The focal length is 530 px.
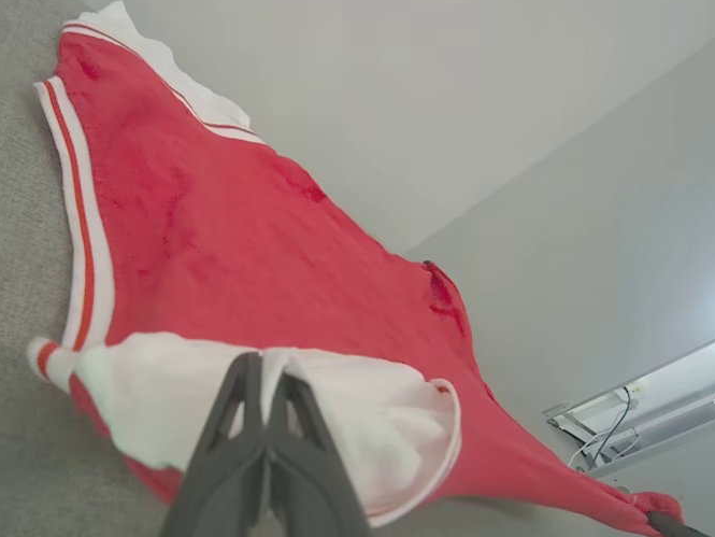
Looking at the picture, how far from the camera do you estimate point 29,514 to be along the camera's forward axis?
0.134 metres

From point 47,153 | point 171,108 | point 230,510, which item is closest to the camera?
point 230,510

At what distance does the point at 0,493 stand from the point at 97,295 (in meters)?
0.076

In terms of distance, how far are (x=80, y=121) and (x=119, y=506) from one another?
6.80 inches

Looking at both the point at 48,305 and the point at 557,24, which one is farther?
the point at 557,24

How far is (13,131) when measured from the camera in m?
0.201

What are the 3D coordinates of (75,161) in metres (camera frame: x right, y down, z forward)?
(-0.122, -0.047, 0.212)

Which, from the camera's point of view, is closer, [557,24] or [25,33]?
[25,33]

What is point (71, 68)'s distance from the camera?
0.814 feet

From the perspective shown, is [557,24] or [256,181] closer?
[256,181]

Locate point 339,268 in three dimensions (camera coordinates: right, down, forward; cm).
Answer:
(-1.5, -0.1, 36.3)

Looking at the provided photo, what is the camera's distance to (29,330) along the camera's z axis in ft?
0.521

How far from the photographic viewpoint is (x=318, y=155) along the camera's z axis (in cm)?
73.9

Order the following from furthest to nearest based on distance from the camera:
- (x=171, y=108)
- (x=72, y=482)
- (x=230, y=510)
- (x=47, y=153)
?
(x=171, y=108), (x=47, y=153), (x=72, y=482), (x=230, y=510)

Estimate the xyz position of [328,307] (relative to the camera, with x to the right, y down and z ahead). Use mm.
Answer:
(-19, 23, 317)

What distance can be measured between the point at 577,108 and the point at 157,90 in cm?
66.8

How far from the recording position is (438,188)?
84.3 cm

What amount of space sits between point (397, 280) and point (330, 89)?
0.329m

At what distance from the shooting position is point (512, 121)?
78.0 cm

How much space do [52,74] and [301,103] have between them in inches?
17.70

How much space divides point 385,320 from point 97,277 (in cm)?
22.6

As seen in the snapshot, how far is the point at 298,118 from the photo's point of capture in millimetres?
686

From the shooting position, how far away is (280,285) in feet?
0.925
